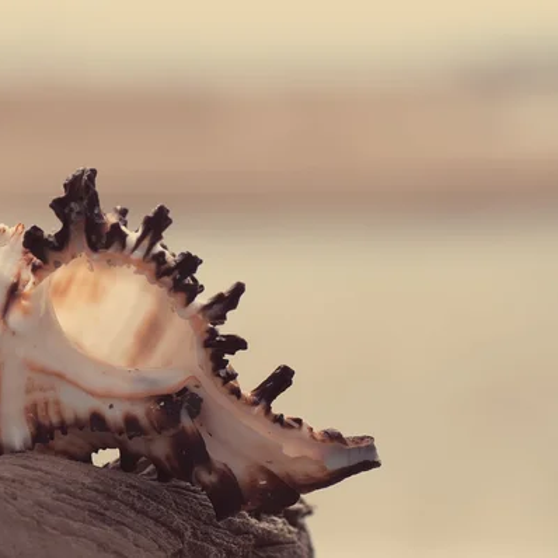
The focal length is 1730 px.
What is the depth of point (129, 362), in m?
0.268
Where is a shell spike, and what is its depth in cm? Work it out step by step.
Position in the image: (72, 220)
Edge pixels: (44, 262), (96, 170)
Size in the image = sqrt((96 - 44)^2 + (262 - 170)^2) = 106 px
Physical size ≈ 1.6 cm
Distance from the camera = focal length * physical size / size in the image = 1730 * 1.6 / 106 = 26.1 cm
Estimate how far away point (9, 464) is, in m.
0.266
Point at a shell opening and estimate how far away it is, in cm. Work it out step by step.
Position in the image: (119, 316)
Edge pixels: (49, 276), (195, 359)
Size in the image = sqrt((195 - 49)^2 + (359 - 276)^2) = 168 px
Physical size ≈ 2.6 cm
Distance from the camera = focal length * physical size / size in the image = 1730 * 2.6 / 168 = 26.8 cm
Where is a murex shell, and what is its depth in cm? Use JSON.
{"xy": [76, 354], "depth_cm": 26.5}
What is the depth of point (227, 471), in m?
0.263
